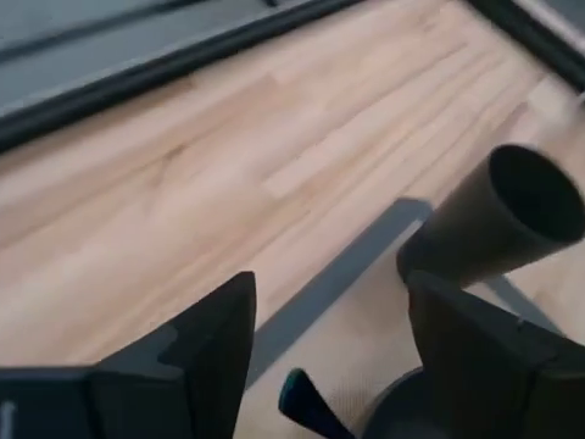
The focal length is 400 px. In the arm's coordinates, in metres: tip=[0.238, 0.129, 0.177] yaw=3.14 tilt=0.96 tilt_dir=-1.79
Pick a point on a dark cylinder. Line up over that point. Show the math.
Dark cylinder: at (497, 221)
Where the gripper would land: (235, 401)
Error right in the picture ≈ 0.131 m
Error up in the picture ≈ 0.086 m
Picture right, in the arm's axes = (cos(yaw), sin(yaw)) = (cos(3.14), sin(3.14)) = (-1.000, 0.002)
Picture up, in the arm's axes = (-sin(yaw), cos(yaw)) = (-0.002, -1.000)
Move = error right · picture right + error up · picture up = 0.131 · (-1.000, 0.002) + 0.086 · (-0.002, -1.000) = (-0.131, -0.086) m
New position = tip + move = (0.238, 0.129) + (-0.131, -0.086) = (0.107, 0.043) m
Length of the move = √((-0.131)² + (-0.086)²) = 0.157 m
Lined up to begin with (within 0.02 m)? 0.157 ≥ 0.02, so no
